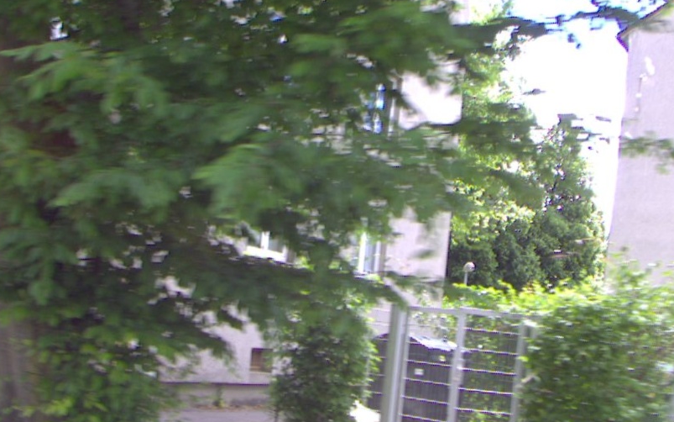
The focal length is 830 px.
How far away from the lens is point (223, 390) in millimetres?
12337

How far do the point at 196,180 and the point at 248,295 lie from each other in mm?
890

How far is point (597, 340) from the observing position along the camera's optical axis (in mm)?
7378

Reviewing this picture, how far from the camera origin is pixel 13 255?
3.65 metres

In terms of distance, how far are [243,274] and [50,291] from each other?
1060 mm

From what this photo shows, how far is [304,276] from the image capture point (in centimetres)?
445

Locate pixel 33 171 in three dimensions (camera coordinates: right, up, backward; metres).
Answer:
(-1.26, 0.15, -3.47)

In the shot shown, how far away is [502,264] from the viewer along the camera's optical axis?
192 feet

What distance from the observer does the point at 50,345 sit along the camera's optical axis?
399cm

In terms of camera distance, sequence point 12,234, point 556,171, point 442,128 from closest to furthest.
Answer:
point 442,128, point 12,234, point 556,171

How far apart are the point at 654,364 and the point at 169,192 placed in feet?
19.3

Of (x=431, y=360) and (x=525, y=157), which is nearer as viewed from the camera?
(x=525, y=157)

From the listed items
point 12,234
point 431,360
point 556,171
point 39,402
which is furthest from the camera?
point 431,360

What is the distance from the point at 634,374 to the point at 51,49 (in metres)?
6.73

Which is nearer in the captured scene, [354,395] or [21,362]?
[21,362]

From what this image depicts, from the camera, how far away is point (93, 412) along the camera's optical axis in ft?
13.7

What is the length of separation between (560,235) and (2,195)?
59592mm

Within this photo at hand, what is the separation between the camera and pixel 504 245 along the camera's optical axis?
5713 centimetres

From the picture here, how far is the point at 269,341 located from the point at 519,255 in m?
56.3

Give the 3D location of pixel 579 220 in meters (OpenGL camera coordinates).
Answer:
(18.11, -0.83, -63.24)

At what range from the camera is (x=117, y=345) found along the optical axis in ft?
13.3

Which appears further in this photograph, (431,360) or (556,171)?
(431,360)

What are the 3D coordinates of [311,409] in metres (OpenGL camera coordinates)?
(-0.28, -2.17, -9.25)
